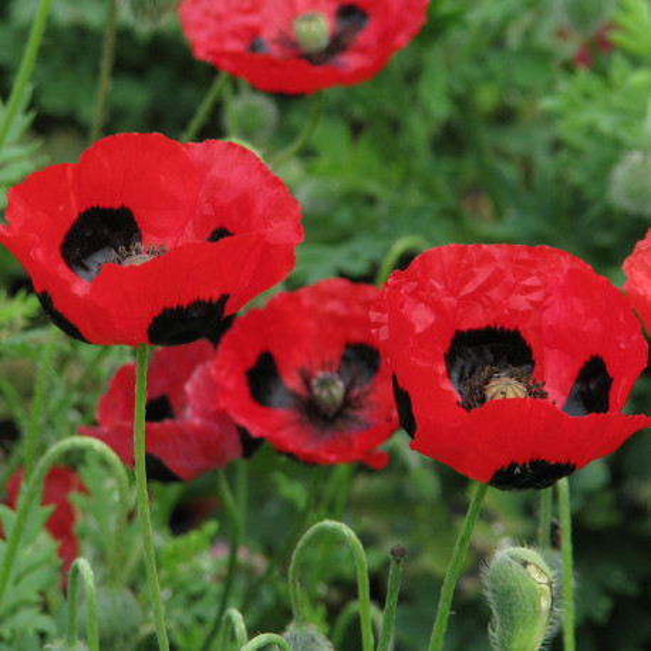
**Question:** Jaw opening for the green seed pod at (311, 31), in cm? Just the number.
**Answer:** 1.3

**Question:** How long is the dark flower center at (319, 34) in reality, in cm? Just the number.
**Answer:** 4.6

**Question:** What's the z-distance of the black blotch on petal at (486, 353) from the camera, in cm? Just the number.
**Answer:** 51.2

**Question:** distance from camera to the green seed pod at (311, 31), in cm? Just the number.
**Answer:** 72.8

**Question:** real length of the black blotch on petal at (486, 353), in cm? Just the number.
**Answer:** 2.2

